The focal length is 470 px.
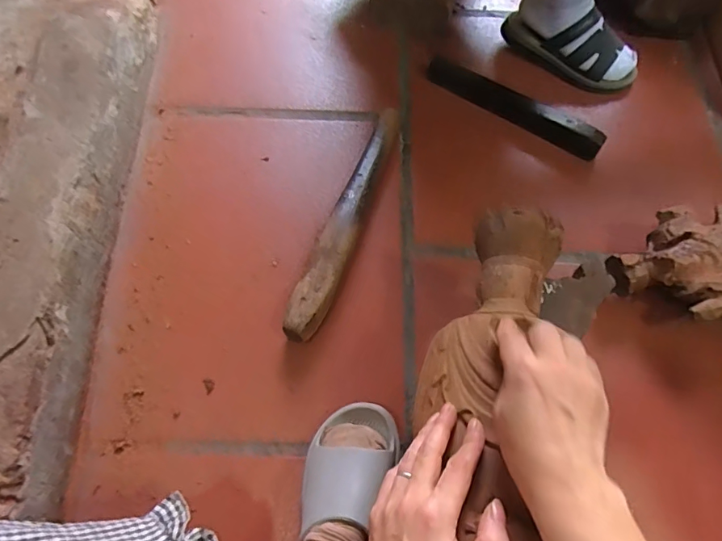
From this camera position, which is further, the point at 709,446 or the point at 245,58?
the point at 245,58

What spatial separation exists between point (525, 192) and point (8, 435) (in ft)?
2.35

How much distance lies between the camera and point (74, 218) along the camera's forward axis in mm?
581

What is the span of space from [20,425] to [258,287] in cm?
29.1

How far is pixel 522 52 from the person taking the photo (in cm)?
84.9

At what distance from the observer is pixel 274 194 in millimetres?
707

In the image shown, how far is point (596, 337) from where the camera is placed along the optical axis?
609 millimetres

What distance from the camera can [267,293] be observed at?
0.63 m

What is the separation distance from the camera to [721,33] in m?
0.82

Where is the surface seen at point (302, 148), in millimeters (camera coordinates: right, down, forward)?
(-92, -192, 738)

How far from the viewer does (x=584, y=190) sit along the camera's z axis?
0.72 metres

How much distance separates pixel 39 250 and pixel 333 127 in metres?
0.45

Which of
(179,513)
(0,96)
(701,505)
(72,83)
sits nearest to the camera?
(179,513)

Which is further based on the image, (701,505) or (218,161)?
(218,161)

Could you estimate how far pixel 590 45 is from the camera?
30.31 inches

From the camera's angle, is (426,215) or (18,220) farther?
(426,215)

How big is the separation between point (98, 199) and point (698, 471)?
823 mm

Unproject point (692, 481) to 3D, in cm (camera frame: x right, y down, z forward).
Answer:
(38.2, 24.3, 53.9)

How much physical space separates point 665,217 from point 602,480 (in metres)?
0.44

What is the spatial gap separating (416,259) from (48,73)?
60.5 cm

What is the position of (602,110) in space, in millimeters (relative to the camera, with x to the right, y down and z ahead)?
(409, -271, 791)

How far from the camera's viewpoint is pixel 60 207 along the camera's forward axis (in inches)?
23.02

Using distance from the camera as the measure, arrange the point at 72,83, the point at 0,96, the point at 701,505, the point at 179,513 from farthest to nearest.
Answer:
1. the point at 0,96
2. the point at 72,83
3. the point at 701,505
4. the point at 179,513
